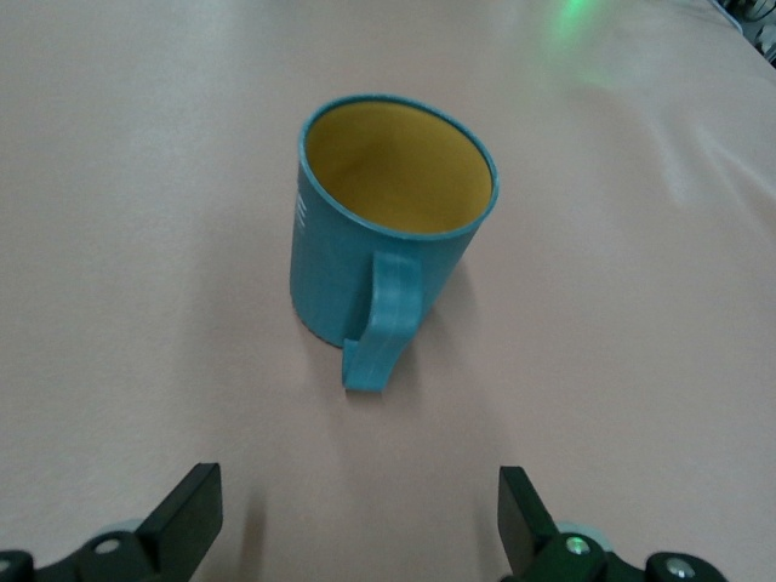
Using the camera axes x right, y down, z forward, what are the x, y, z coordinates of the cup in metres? 0.004, -0.057, 0.235
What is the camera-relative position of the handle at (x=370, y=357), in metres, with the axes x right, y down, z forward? -0.008, 0.023, 0.182
